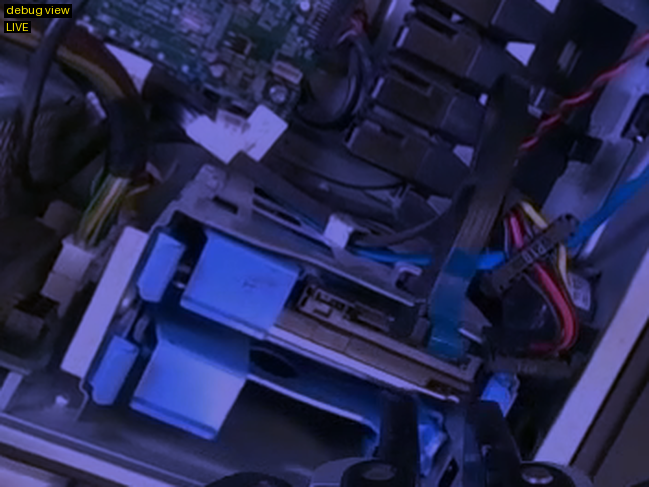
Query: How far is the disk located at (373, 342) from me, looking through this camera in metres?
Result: 0.218 m
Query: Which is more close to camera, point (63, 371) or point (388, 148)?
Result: Point (63, 371)
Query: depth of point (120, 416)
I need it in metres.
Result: 0.229 m
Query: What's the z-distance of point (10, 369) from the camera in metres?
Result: 0.216 m
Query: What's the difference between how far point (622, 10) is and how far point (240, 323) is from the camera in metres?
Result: 0.045 m
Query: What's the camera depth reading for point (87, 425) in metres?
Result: 0.216 m
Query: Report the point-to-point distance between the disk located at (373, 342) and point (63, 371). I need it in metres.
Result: 0.092 m
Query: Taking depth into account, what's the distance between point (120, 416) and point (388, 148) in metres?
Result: 0.127 m
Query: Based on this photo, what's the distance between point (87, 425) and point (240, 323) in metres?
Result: 0.055 m
